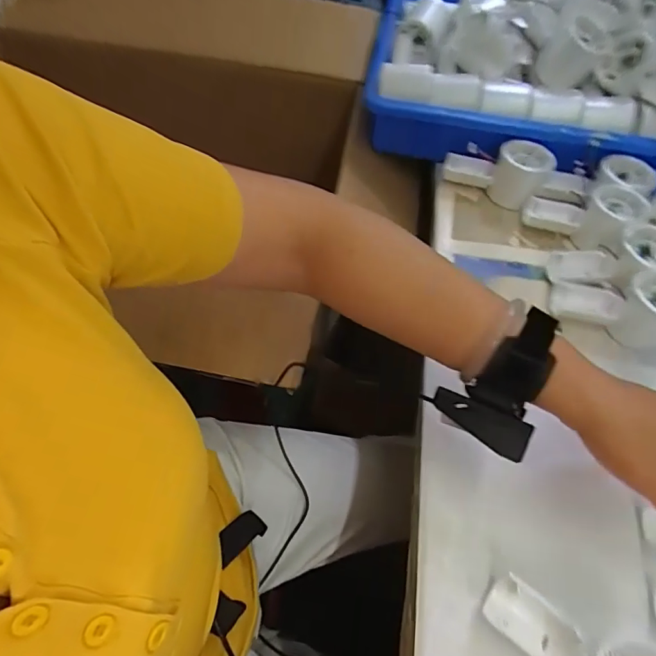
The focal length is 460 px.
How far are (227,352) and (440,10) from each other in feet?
1.749

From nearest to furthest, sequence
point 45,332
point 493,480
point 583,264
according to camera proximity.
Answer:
point 45,332 < point 493,480 < point 583,264

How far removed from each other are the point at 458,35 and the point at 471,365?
443 mm

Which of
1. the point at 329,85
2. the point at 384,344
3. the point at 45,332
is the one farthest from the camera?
the point at 384,344

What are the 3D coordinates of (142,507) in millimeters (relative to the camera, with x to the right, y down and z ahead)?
(-96, 93, 238)

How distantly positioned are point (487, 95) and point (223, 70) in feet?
1.291

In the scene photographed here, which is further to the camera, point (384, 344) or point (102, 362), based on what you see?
point (384, 344)

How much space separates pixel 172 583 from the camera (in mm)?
245

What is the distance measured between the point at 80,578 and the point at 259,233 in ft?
0.722

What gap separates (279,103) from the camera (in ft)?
2.292

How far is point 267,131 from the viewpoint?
2.425 ft

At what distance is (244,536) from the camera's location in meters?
0.414

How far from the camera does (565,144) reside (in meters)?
0.539

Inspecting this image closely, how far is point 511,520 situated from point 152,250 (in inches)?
13.20

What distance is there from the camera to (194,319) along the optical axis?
447 millimetres

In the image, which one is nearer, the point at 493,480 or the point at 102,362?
the point at 102,362

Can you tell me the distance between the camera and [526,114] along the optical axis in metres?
0.538

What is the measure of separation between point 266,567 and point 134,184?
43.2 centimetres

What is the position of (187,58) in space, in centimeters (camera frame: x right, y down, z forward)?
(-21.1, -40.4, 69.4)

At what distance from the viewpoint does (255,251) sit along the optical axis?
32.5 cm

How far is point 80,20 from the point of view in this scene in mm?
762

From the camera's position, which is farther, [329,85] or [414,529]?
[329,85]

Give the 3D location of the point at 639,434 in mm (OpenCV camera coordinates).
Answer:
(190, 65, 281)
